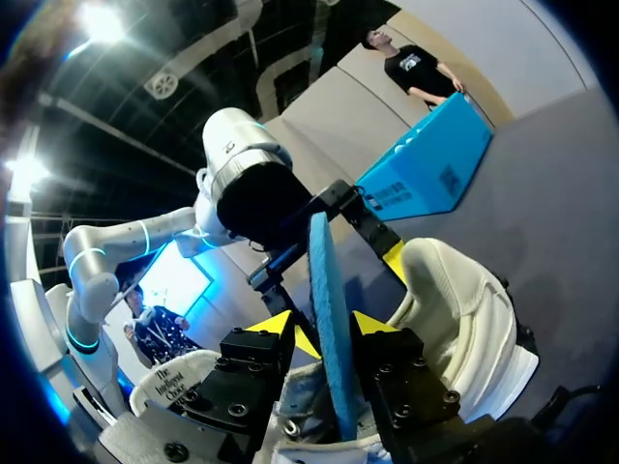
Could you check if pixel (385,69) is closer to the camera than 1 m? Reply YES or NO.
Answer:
NO
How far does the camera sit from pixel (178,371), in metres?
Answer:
0.074
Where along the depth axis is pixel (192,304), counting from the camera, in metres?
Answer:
1.648
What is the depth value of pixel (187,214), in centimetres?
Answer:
53.0
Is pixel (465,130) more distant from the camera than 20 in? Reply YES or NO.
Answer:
NO
